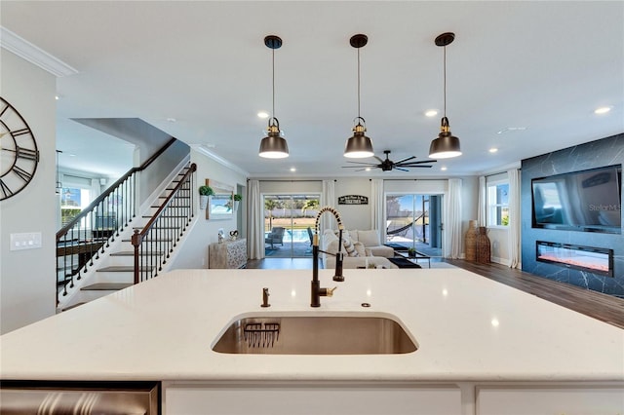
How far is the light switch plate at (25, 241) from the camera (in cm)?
192.3
